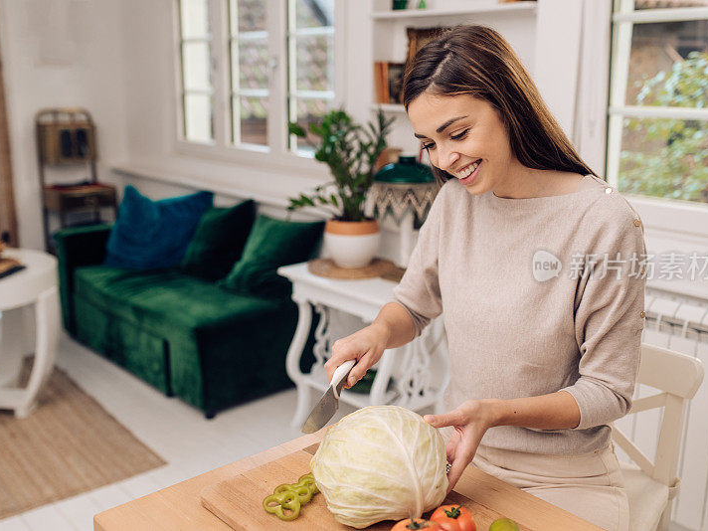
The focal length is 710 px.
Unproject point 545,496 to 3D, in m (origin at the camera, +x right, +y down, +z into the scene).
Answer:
(0.34, 0.41, 1.27)

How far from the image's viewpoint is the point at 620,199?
1.25m

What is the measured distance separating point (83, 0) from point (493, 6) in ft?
11.6

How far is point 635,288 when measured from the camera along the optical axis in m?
1.19

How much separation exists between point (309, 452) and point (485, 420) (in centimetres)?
32

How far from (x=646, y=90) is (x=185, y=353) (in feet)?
6.85

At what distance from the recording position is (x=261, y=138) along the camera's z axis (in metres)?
4.18

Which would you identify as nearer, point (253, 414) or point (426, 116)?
point (426, 116)

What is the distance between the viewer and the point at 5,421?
306cm

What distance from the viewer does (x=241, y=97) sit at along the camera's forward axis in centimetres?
425

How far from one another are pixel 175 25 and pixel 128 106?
0.92 metres

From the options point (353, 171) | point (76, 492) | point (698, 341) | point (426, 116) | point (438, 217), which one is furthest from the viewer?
point (353, 171)

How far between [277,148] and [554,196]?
2787 mm

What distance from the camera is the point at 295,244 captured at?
3.28 meters

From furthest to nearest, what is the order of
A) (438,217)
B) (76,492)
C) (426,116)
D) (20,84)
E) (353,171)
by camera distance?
(20,84) → (353,171) → (76,492) → (438,217) → (426,116)

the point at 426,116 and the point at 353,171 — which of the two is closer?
the point at 426,116

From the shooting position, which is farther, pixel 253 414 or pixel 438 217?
pixel 253 414

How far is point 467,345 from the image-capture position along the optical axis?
1.34 meters

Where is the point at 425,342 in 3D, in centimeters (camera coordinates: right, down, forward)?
(27, 29, 270)

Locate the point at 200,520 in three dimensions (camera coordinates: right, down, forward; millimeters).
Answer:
(-227, 376, 1043)

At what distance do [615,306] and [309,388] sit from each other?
2130 mm

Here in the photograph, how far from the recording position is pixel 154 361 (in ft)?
10.8

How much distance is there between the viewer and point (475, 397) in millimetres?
1354
